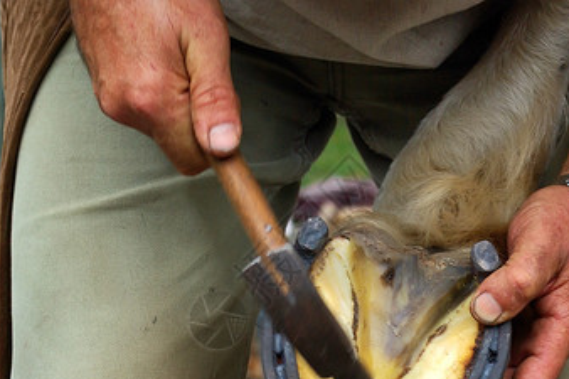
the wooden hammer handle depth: 95.5cm
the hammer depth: 93.4cm
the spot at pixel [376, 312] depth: 103.0cm
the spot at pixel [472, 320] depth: 100.7cm
